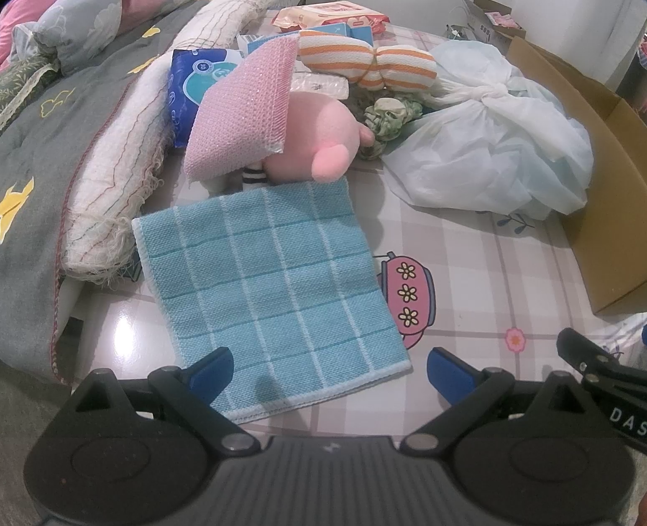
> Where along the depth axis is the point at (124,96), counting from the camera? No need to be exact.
roughly 215 millimeters
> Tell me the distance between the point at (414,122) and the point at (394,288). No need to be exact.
roughly 148 millimeters
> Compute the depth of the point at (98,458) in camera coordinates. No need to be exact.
roughly 41 millimeters
